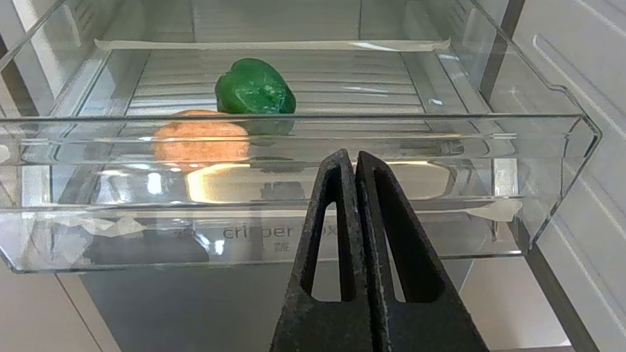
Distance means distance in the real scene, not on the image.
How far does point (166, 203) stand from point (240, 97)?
0.540ft

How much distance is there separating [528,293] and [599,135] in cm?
74.2

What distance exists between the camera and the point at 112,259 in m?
0.372

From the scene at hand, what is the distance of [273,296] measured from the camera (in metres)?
0.742

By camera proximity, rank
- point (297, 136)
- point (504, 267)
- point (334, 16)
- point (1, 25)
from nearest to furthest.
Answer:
point (297, 136) < point (1, 25) < point (334, 16) < point (504, 267)

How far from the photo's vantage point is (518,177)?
0.357m

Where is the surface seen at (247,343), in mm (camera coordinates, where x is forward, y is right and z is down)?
(843, -125, 314)

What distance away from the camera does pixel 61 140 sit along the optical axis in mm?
295

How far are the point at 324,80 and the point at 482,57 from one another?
0.664 ft

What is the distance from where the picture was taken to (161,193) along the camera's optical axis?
32.7cm

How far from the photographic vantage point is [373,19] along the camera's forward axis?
63.9 cm

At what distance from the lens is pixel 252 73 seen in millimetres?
468

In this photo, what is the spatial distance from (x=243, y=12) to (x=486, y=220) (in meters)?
0.432

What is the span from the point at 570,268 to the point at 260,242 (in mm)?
263

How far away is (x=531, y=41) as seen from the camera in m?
0.419

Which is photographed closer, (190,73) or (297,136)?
(297,136)

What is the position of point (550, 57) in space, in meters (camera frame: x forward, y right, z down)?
(0.391, 0.206, -0.104)

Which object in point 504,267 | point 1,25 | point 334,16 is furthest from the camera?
point 504,267

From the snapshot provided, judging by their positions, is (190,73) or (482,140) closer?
(482,140)

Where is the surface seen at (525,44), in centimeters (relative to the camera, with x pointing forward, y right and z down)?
(42.7, 20.2, -12.6)

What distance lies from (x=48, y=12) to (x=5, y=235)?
0.269 meters

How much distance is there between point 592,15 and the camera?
33.3 centimetres

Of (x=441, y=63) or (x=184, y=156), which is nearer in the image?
(x=184, y=156)
